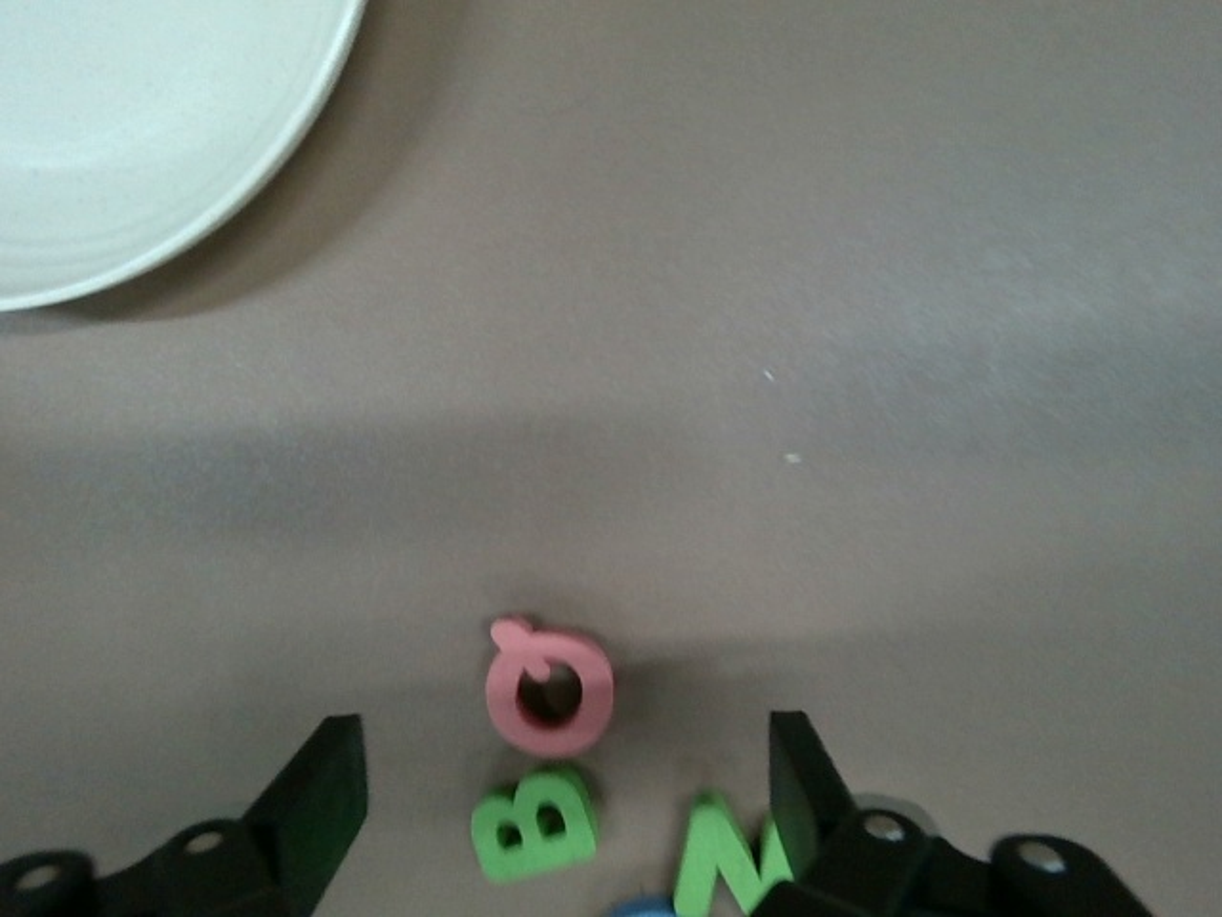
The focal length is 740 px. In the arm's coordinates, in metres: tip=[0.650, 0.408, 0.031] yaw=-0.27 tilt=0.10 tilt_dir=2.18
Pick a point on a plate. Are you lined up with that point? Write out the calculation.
Plate: pixel (149, 113)
Where the gripper would land: (579, 689)
Gap right in the image: about -0.109 m
Gap up in the image: about 0.150 m
Image right, in the arm's axes = (cos(yaw), sin(yaw)) = (cos(-0.27), sin(-0.27)) = (0.964, -0.267)
Image up, in the arm's axes = (-sin(yaw), cos(yaw)) = (0.267, 0.964)
Move = gap right * image right + gap up * image up = -0.109 * (0.964, -0.267) + 0.150 * (0.267, 0.964) = (-0.065, 0.174) m
Goal = tip + move = (0.650, 0.408) + (-0.065, 0.174) = (0.585, 0.582) m
Length of the move = sqrt((-0.065)^2 + 0.174^2) = 0.186 m
Lined up (within 0.02 m)? 0.186 >= 0.02, so no
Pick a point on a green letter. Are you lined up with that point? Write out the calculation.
Green letter: pixel (541, 830)
Where the gripper would land: (579, 689)
Gap right in the image: about -0.010 m
Gap up in the image: about -0.037 m
Image right, in the arm's axes = (cos(yaw), sin(yaw)) = (cos(-0.27), sin(-0.27)) = (0.964, -0.267)
Image up, in the arm's axes = (-sin(yaw), cos(yaw)) = (0.267, 0.964)
Move = gap right * image right + gap up * image up = -0.010 * (0.964, -0.267) + (-0.037) * (0.267, 0.964) = (-0.020, -0.033) m
Goal = tip + move = (0.650, 0.408) + (-0.020, -0.033) = (0.630, 0.375) m
Length of the move = sqrt((-0.020)^2 + (-0.033)^2) = 0.039 m
Lined up (within 0.02 m)? 0.039 >= 0.02, so no
